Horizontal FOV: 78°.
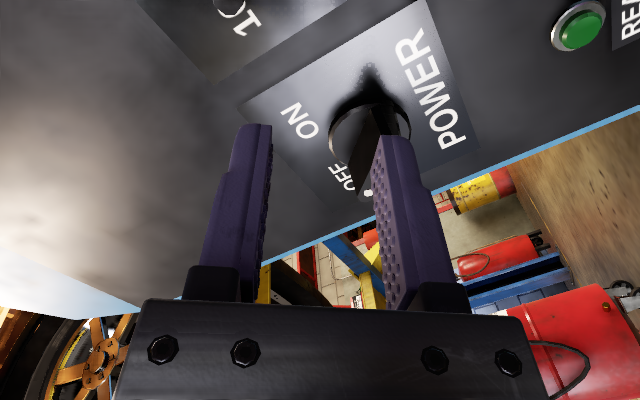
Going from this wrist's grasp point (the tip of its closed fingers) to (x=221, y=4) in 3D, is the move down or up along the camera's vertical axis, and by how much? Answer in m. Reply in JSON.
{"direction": "up", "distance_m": 0.044}

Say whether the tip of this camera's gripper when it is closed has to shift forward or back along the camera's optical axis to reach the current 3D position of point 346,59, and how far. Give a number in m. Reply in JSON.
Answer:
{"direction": "forward", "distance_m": 0.045}

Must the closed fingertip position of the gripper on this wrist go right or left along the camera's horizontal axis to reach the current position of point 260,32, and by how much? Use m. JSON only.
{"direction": "left", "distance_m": 0.026}

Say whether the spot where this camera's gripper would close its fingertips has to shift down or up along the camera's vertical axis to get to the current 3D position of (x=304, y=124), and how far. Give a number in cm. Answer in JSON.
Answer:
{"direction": "up", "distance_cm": 2.1}

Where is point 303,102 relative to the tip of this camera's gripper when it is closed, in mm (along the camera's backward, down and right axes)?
(-59, -30, -9)

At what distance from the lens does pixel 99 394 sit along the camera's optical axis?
1225 mm

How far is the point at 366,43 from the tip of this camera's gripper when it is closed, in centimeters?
6.7

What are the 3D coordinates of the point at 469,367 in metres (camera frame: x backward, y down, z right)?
(-0.066, 0.028, 0.025)

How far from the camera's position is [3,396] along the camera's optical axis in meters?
1.44

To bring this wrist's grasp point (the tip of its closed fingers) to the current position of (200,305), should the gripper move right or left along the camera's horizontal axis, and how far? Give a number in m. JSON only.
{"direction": "left", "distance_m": 0.022}

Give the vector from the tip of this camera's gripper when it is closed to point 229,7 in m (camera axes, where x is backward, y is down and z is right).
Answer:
(0.006, -0.043, -0.030)

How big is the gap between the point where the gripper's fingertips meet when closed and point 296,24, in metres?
0.06

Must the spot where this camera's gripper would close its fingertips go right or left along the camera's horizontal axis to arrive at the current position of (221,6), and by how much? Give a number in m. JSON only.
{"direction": "left", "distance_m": 0.032}

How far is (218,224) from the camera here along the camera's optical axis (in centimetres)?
9.3

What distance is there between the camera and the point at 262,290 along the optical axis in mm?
1548

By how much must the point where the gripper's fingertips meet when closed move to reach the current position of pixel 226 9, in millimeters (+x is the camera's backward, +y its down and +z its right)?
(5, -43, -31)

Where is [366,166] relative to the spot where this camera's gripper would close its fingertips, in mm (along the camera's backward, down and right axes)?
(-56, 1, 21)
